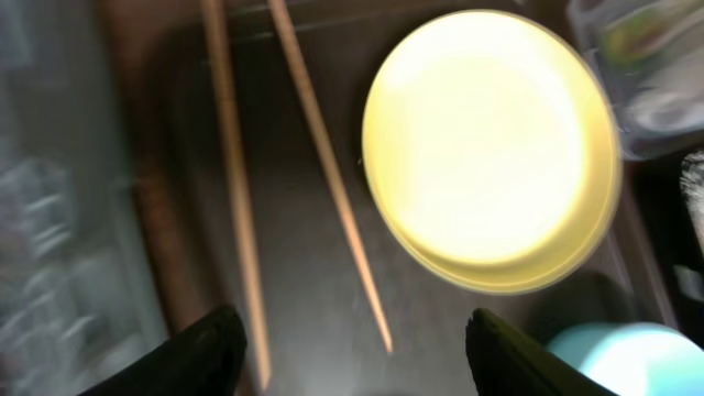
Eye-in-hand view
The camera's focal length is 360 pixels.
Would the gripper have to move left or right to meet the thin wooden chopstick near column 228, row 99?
I'd say left.
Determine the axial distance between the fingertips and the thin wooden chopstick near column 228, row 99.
Approximately 152 mm.
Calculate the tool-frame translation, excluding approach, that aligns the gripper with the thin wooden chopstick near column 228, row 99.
It's 77 mm to the left and 30 mm up.
